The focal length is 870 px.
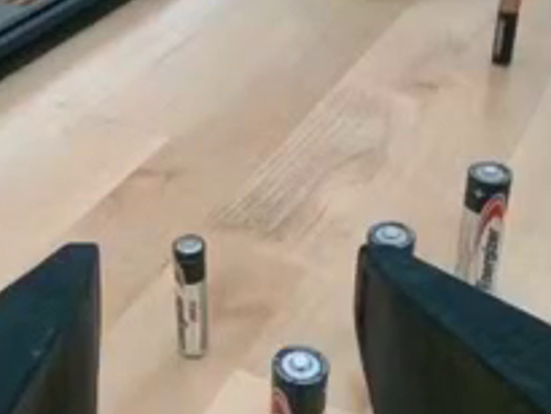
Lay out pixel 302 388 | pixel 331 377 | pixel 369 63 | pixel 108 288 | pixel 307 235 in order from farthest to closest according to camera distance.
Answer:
pixel 369 63 > pixel 307 235 > pixel 108 288 > pixel 331 377 > pixel 302 388

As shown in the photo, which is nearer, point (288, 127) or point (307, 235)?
point (307, 235)

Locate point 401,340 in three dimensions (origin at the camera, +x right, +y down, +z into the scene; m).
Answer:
(0.013, 0.014, 0.096)

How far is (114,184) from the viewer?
0.375 m

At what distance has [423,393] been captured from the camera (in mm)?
91

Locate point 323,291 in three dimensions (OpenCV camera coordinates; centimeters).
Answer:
(1.6, 3.0, 32.3)

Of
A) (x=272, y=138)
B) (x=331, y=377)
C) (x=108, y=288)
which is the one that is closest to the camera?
(x=331, y=377)

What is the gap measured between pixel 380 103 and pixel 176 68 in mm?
111

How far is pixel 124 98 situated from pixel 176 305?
0.183 metres

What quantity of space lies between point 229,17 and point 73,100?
0.128 m

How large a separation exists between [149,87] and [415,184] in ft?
0.495

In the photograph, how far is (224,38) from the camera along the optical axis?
49.5 cm

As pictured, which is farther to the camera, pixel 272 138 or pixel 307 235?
pixel 272 138

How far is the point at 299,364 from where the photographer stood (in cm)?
22.4

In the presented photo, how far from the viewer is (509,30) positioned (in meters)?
0.469

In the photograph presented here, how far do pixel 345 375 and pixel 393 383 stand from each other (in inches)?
7.70

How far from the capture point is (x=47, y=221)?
351mm

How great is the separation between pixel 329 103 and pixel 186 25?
0.405 feet

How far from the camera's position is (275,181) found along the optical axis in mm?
380

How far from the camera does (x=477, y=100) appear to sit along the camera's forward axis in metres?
0.442

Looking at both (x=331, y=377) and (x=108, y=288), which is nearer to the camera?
(x=331, y=377)

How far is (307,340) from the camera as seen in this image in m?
0.302

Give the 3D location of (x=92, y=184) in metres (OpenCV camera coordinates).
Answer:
(-0.080, -0.010, 0.374)
